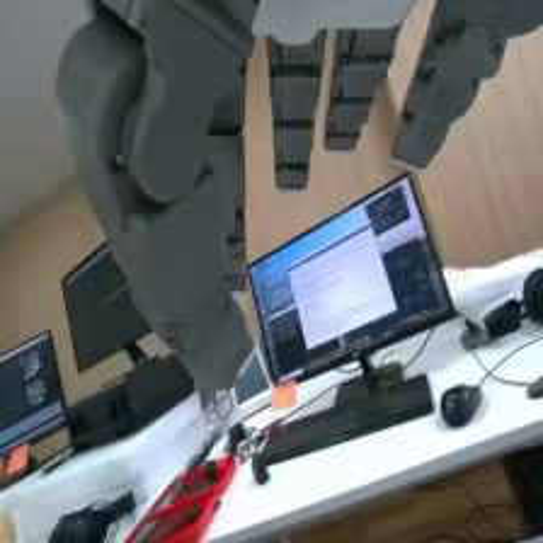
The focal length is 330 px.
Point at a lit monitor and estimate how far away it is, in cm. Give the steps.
Location: (333, 292)
Endpoints: (260, 317), (431, 247)
Apparent size = √((431 − 260)² + (317 − 247)²) = 185 px
Physical size ≈ 52.7 cm
Depth = focal length × physical size / apparent size = 330 × 52.7 / 185 = 94.0 cm
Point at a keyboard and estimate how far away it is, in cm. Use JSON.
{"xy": [345, 425], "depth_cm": 76.7}
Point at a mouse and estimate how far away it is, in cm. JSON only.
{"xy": [461, 406], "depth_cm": 59.3}
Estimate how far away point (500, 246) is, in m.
2.182
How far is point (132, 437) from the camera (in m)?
1.050
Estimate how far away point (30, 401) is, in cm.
132.6
